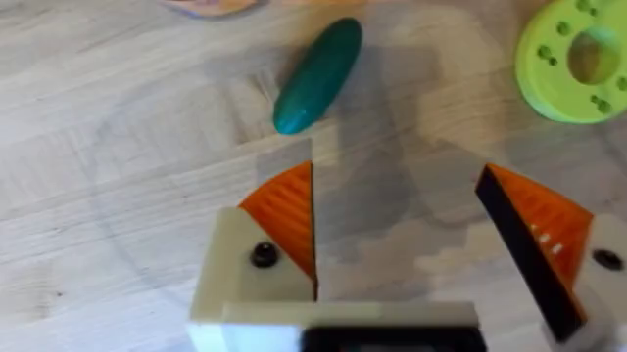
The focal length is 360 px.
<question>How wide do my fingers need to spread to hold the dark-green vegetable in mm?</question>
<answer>36mm</answer>
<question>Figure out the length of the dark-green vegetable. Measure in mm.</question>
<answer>96mm</answer>
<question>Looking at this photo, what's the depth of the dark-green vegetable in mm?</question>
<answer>243mm</answer>
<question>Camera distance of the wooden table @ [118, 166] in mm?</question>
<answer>271mm</answer>
